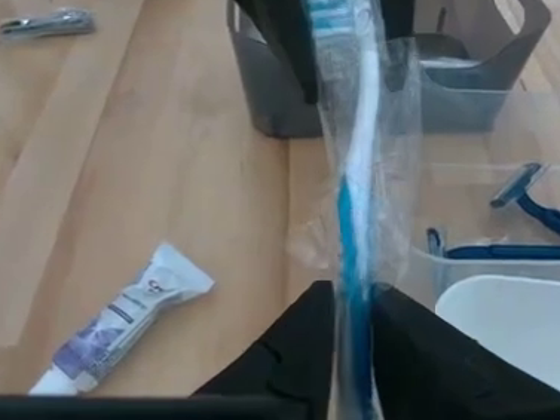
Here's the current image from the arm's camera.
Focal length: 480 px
does the camera sit more than 10 cm from the spot at (425, 218) Answer: Yes
Does the wrapped toothbrush @ (343, 171) fall at a range of less than 6 cm from the camera? Answer: No
Is the spot at (109, 300) nearer the camera than the spot at (542, 101), or is it the reverse? Answer: The spot at (109, 300)
